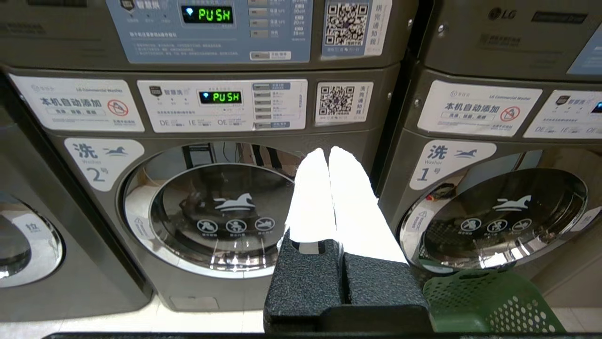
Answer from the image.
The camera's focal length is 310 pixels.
<question>Which way does the green perforated laundry basket at (481, 300) travel if it's shoved outward, away from the photo's middle, right or left?</question>
<answer>Right</answer>
<question>In a selfie-style mirrored version of this photo, is the green perforated laundry basket at (481, 300) on the right side?</question>
<answer>No</answer>
